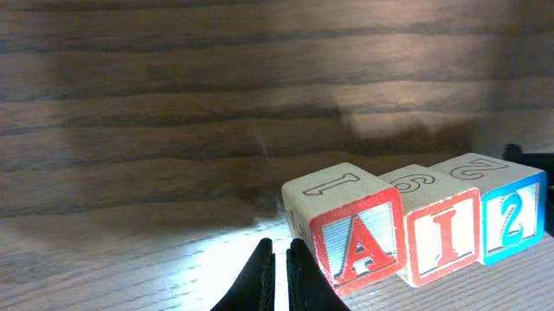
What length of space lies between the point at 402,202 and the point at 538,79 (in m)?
0.105

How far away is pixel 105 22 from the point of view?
0.264 ft

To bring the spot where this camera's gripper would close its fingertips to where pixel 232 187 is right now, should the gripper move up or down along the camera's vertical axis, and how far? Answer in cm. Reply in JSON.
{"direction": "up", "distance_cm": 2.2}

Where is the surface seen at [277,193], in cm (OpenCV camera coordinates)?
(-0.1, 1.5, 10.7)

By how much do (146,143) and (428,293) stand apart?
14.8 cm

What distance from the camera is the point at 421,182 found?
10.4cm

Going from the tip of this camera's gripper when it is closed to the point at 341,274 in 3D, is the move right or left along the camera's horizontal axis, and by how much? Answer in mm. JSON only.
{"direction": "right", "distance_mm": 20}

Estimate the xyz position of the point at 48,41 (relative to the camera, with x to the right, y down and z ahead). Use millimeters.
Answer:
(-65, -32, 78)

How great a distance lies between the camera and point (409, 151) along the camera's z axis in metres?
0.118

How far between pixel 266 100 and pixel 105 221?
0.067 metres

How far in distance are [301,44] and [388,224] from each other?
0.215ft

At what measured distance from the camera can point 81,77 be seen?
0.269ft

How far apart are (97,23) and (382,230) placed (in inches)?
4.08

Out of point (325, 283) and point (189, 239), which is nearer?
point (325, 283)

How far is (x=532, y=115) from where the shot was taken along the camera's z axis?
0.132m

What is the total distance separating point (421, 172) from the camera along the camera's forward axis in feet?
0.366

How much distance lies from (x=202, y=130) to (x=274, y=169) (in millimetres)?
30

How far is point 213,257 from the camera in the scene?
0.347ft

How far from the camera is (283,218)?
0.360ft

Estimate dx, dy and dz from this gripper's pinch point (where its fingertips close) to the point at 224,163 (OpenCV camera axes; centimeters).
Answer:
(-1.8, -3.1, 0.4)

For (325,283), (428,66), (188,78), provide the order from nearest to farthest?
(325,283) < (188,78) < (428,66)

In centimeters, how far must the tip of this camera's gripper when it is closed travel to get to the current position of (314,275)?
2.7

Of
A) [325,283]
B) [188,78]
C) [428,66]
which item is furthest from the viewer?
[428,66]

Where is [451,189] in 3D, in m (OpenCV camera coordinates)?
(0.059, 0.012, 0.095)

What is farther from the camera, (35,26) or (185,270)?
(185,270)

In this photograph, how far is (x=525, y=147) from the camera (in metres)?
0.136

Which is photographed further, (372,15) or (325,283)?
(372,15)
